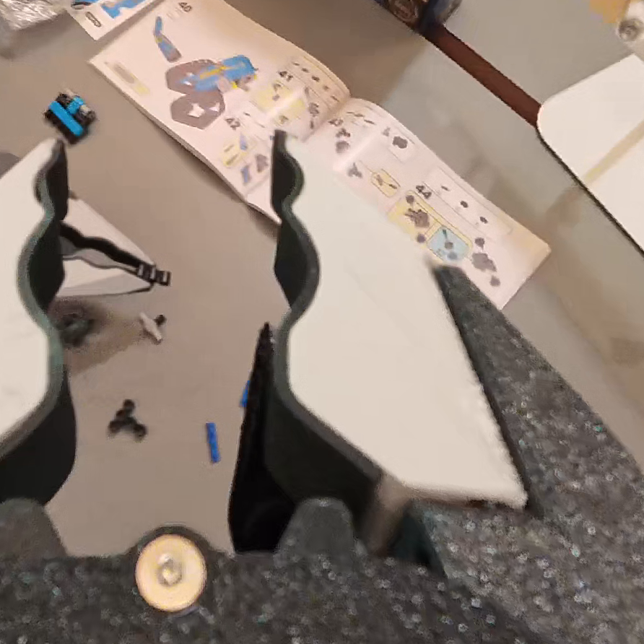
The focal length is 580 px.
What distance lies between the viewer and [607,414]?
454mm

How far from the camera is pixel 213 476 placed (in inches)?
15.76

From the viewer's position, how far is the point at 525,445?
0.256ft

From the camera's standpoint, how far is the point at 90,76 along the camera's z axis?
17.15 inches

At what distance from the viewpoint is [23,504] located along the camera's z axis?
5.9cm

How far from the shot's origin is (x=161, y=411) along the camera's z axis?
15.79 inches

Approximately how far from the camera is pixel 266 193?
43.4 centimetres

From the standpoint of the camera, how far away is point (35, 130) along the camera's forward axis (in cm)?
41.8

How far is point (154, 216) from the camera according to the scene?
1.393 feet
